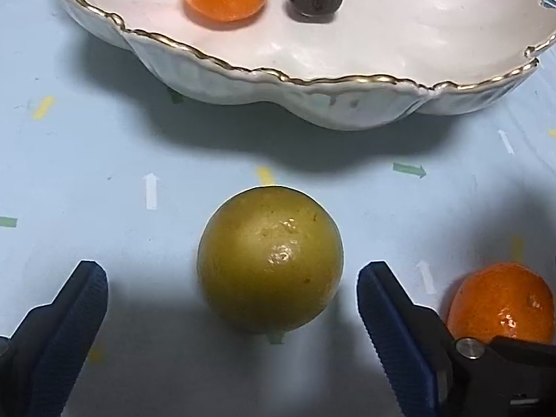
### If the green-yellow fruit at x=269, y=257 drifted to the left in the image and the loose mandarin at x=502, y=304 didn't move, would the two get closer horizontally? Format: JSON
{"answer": "no"}

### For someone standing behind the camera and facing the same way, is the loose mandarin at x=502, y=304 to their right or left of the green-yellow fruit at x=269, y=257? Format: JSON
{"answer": "right"}

